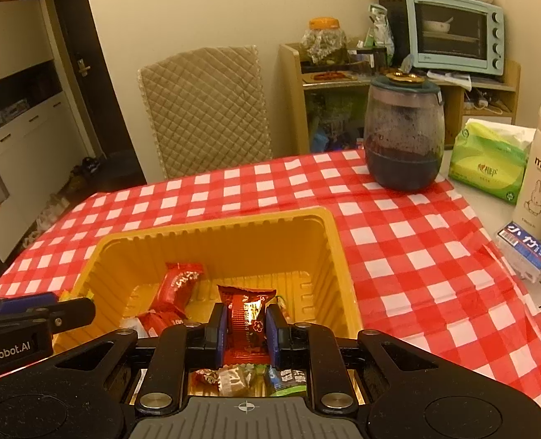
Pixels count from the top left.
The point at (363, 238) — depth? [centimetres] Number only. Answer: 36.9
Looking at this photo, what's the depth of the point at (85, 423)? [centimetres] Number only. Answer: 4.0
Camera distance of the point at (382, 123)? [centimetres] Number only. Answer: 39.5
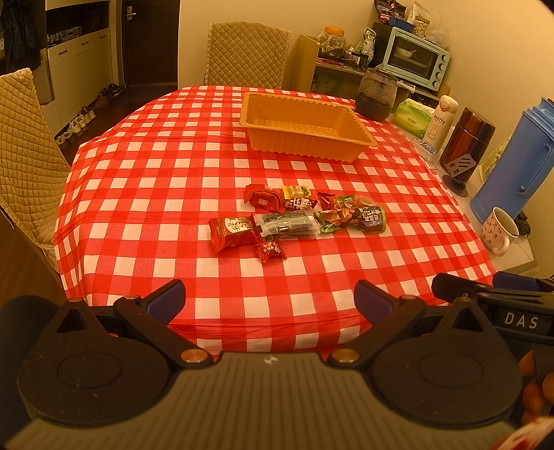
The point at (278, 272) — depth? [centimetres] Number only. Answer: 32.0
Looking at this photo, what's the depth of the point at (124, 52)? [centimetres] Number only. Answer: 234.2
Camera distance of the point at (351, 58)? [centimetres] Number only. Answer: 115.2
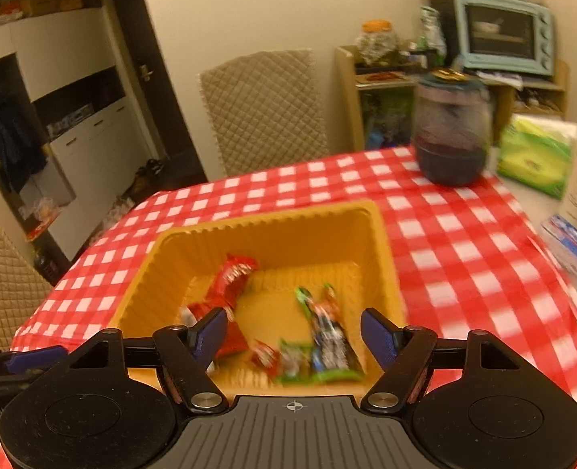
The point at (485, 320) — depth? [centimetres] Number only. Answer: 23.5
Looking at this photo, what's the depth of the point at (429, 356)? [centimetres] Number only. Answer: 7.3
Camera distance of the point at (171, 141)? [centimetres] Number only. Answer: 302.3
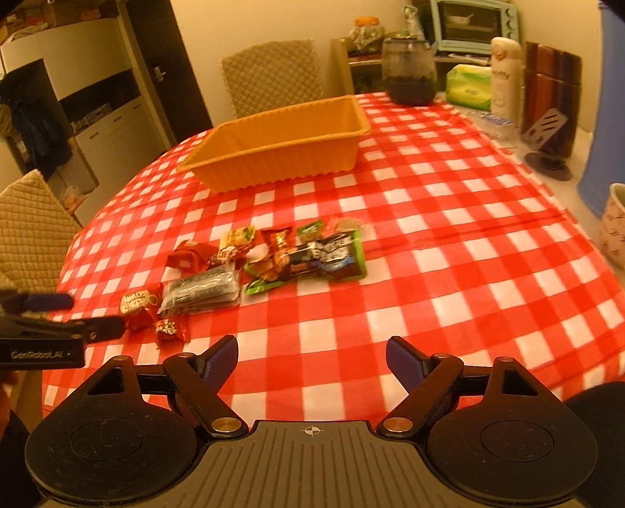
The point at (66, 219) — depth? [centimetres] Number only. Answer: 81.7
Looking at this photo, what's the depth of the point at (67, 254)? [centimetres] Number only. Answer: 47.0
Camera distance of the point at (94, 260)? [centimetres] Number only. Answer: 39.1
